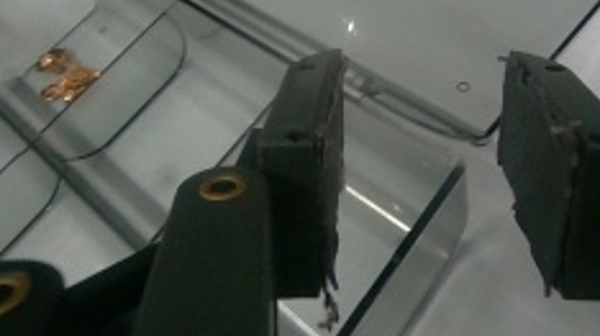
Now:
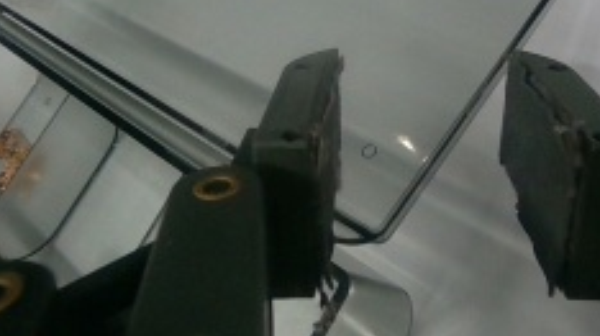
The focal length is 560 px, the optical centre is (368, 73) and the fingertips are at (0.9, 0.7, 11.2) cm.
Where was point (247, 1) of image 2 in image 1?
out of view
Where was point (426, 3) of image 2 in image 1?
[479, 3]
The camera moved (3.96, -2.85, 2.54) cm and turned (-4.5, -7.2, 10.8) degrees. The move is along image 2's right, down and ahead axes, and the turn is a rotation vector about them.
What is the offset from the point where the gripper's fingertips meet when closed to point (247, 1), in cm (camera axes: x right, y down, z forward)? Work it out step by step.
Same point in image 1: out of view, so can't triangulate
Depth by eye ≈ 19.1 cm
Right of the camera = (x − centre x) × depth / focal length = (247 − 368) × 19.1 / 560 = -4.1 cm
Down from the camera = (y − centre y) × depth / focal length = (1 − 73) × 19.1 / 560 = -2.5 cm
From the fingertips = (right, down, depth) − fingertips = (-4.1, -2.5, 19.1) − (0.9, 0.7, 11.2) = (-5.0, -3.2, 7.9) cm
Between the fingers? no
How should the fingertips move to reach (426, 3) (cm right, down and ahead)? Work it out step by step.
Same point in image 1: (479, 3)
Lens distortion: small
Corrected for the turn = (479, 3) rotated by (4.5, 7.2, -10.8) degrees = (536, -72)
Shift in x = 536 − 426 = 110 px
Pixels from centre = 536 − 368 = 168 px
Depth = (focal length × move right − pixels from centre × move ahead) / shift = (560 × 3.96 − 168 × 2.54) / 110 = (2217.6 − 426.72) / 110 = 1790.88 / 110 = 16.3 cm
Right of the camera = (x − centre x) × depth / focal length = (426 − 368) × 16.3 / 560 = 1.7 cm
Down from the camera = (y − centre y) × depth / focal length = (3 − 73) × 16.3 / 560 = -2.0 cm
From the fingertips = (right, down, depth) − fingertips = (1.7, -2.0, 16.3) − (0.9, 0.7, 11.2) = (0.8, -2.7, 5.1) cm
Between the fingers? no
